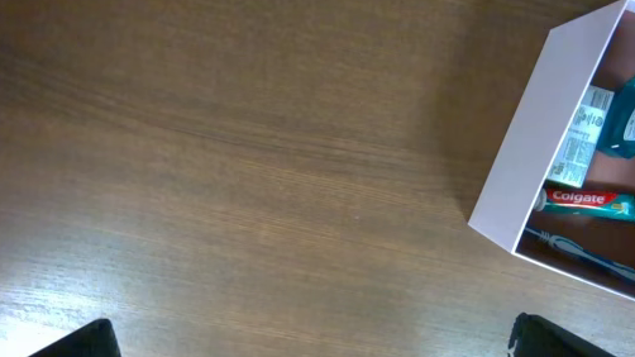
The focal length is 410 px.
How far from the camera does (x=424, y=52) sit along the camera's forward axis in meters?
0.37

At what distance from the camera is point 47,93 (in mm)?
385

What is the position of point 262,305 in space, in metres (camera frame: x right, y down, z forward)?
(-0.055, 0.126, 0.403)

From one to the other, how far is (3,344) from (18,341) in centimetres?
1.7

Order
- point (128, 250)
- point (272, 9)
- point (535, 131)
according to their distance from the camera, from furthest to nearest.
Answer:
1. point (128, 250)
2. point (272, 9)
3. point (535, 131)

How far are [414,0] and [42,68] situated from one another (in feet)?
1.13

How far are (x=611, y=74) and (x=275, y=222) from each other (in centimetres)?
33.5

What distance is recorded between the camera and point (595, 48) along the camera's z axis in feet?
0.94

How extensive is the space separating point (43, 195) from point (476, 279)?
1.402 feet

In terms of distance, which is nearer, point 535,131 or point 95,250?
point 535,131

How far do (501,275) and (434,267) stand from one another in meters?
0.07

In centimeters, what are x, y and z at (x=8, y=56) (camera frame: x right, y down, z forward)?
(-28.5, -11.2, 38.2)

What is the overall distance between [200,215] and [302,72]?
16.6 cm

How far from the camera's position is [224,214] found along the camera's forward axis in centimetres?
39.4

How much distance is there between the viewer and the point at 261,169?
38.8 cm

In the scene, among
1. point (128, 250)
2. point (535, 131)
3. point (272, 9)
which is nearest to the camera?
point (535, 131)

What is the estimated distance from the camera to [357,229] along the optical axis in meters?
0.39

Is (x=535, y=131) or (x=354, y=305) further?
(x=354, y=305)

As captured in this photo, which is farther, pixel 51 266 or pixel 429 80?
pixel 51 266

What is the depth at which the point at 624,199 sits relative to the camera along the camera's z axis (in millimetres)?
371

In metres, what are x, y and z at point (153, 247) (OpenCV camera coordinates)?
(-0.160, 0.067, 0.399)

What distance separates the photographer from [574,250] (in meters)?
0.38

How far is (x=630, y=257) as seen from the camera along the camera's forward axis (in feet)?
1.27
